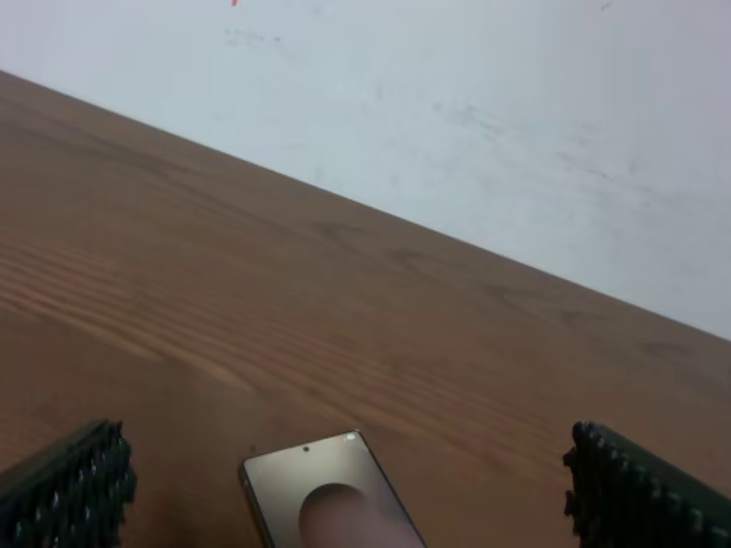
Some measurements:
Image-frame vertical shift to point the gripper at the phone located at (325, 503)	down
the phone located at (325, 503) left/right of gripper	left
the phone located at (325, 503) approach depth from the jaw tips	106 mm
